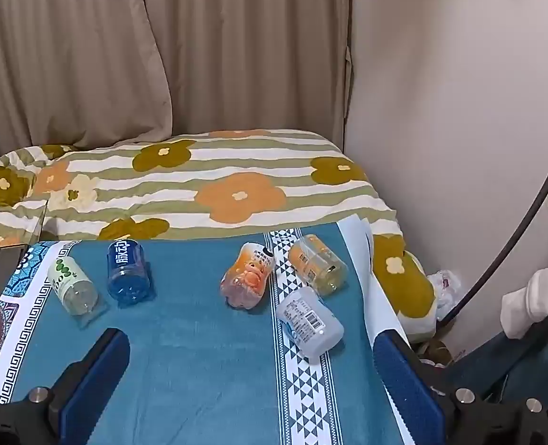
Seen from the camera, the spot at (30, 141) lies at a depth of 46in.
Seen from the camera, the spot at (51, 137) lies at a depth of 49in.
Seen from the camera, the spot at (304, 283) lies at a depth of 17in.
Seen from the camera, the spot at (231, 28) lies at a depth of 46in.
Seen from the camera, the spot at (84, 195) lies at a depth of 38in.
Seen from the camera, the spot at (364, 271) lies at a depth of 17in.
